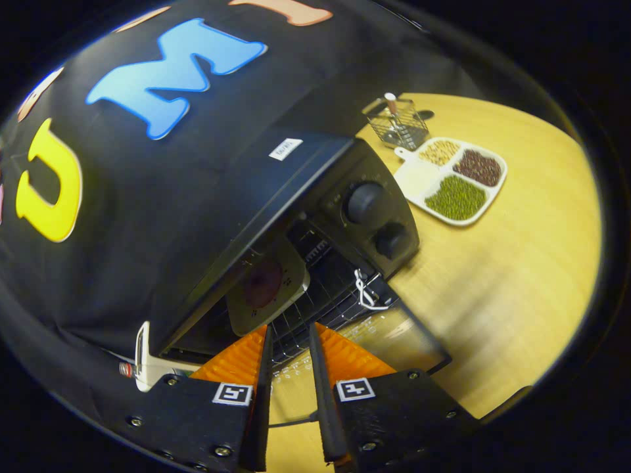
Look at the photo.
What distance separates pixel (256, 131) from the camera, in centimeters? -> 36cm
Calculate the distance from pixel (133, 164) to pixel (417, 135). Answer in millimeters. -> 540mm
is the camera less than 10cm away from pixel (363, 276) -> no
